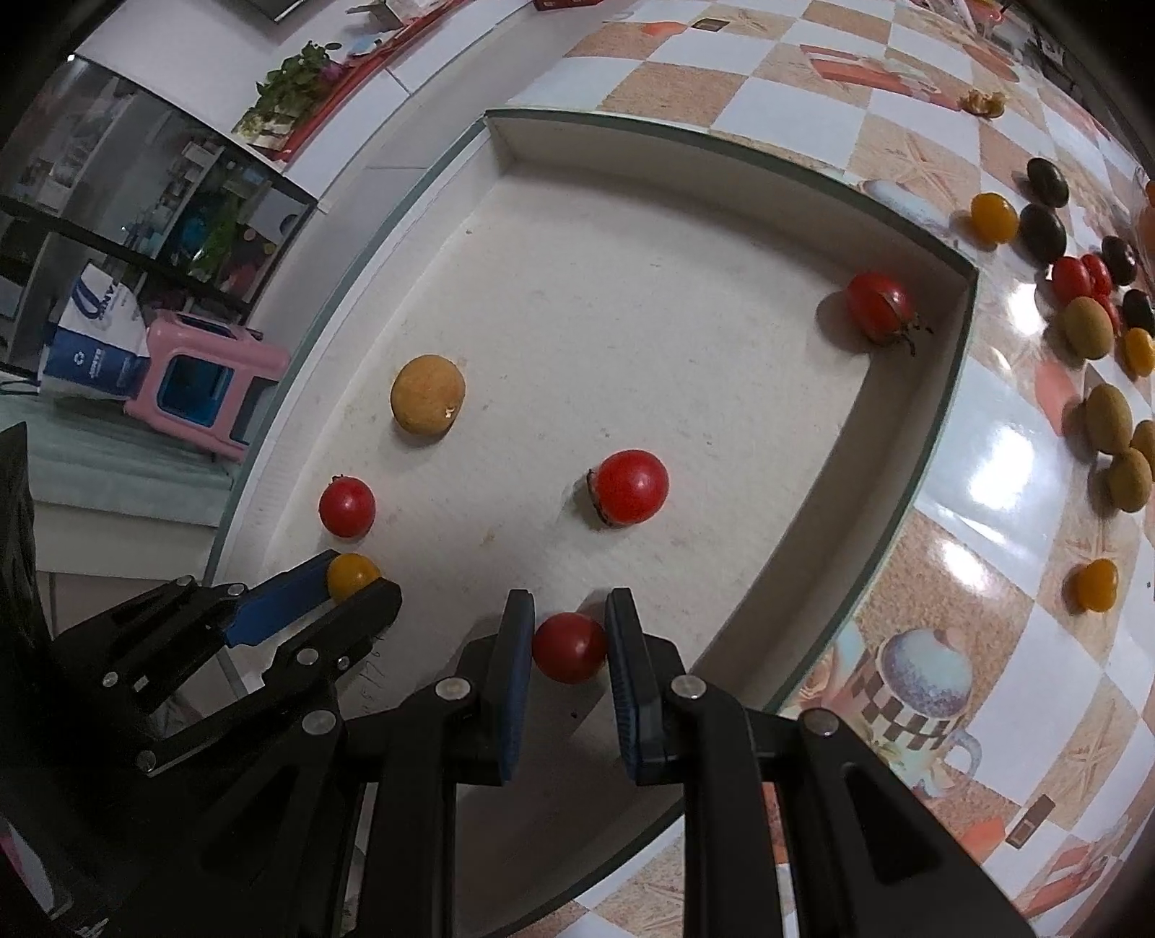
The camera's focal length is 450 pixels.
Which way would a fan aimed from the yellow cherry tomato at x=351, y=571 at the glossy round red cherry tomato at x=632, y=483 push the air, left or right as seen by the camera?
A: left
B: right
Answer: B
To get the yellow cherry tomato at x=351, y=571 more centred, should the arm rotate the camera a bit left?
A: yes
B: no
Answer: A
